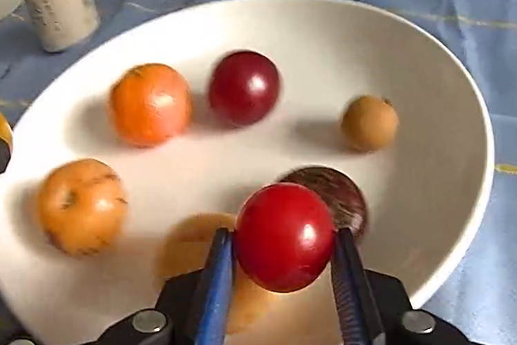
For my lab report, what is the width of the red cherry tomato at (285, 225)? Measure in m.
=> 0.027 m
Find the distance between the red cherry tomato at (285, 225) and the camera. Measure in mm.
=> 111 mm
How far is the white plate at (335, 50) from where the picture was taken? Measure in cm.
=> 26.8 cm
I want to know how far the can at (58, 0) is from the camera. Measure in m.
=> 0.339 m
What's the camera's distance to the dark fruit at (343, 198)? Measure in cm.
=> 16.3 cm
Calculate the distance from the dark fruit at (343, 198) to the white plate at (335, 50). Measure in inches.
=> 5.2 in
